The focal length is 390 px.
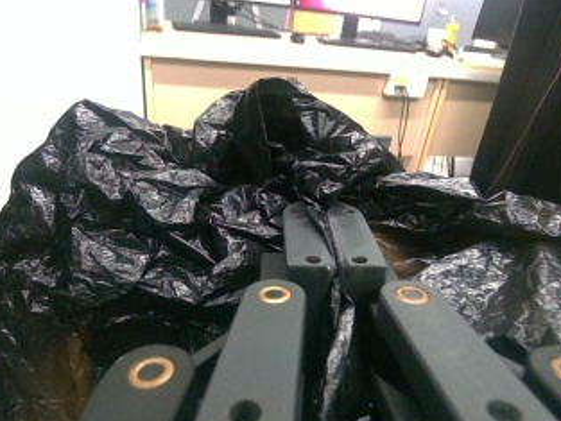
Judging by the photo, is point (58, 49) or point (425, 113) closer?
point (58, 49)

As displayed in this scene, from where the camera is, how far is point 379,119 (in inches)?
63.09

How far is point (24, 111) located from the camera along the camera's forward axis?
1.278 metres

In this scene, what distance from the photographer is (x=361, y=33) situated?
187.7 centimetres

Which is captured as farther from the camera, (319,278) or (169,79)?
(169,79)

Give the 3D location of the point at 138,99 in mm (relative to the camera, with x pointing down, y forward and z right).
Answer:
(-385, 1343, -490)

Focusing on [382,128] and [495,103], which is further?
[382,128]

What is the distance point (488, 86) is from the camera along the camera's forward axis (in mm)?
1619

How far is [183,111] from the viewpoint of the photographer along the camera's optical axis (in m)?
1.421

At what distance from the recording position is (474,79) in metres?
1.589

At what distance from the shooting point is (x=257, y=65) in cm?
139.0

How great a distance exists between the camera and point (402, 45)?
1.749m

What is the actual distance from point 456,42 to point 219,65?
1.503m

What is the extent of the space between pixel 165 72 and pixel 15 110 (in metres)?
0.505

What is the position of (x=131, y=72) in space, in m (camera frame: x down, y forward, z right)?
(-0.462, 1.294, -0.497)

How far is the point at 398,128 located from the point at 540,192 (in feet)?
1.947

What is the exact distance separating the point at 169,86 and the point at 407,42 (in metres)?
1.172

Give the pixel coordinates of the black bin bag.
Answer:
(167, 230)
